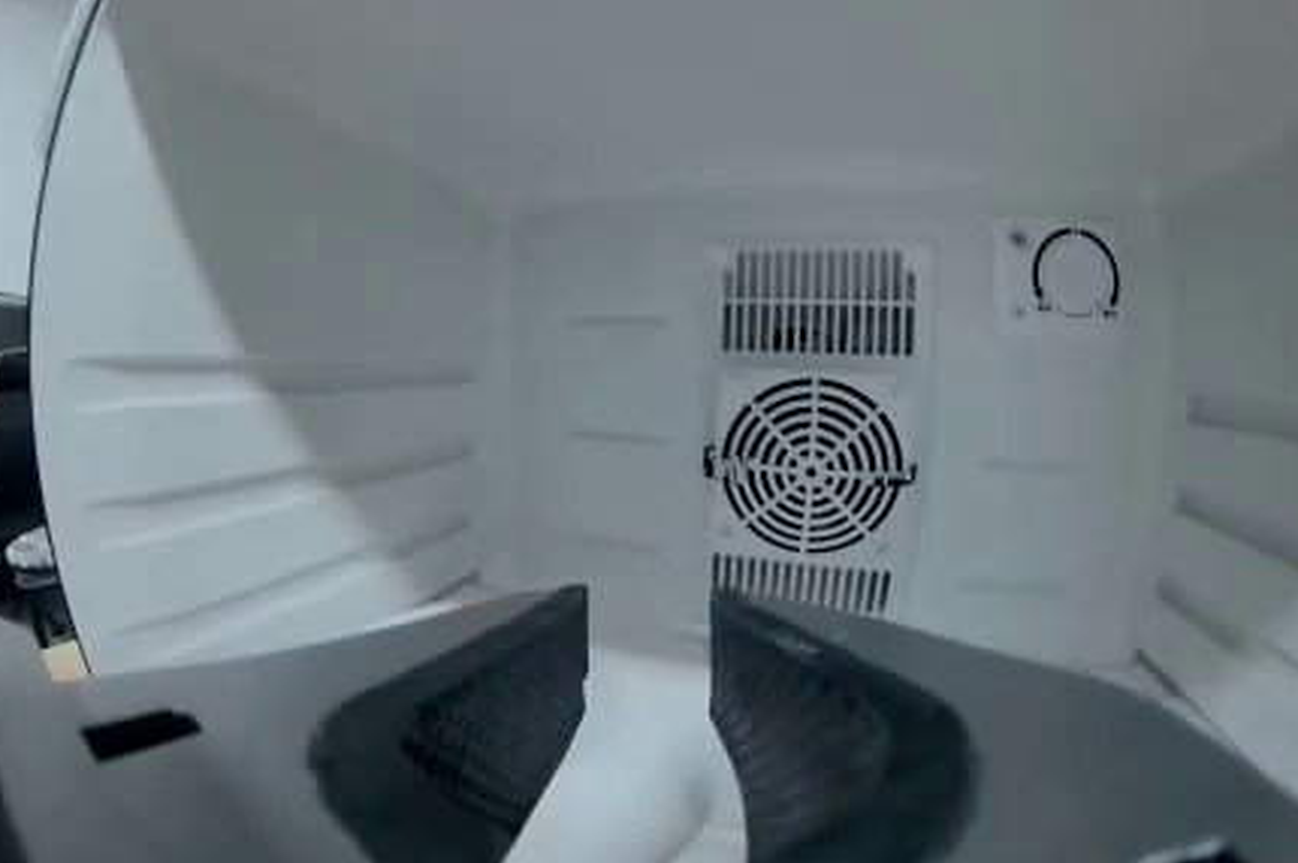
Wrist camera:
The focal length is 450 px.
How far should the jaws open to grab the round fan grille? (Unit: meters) 0.079 metres
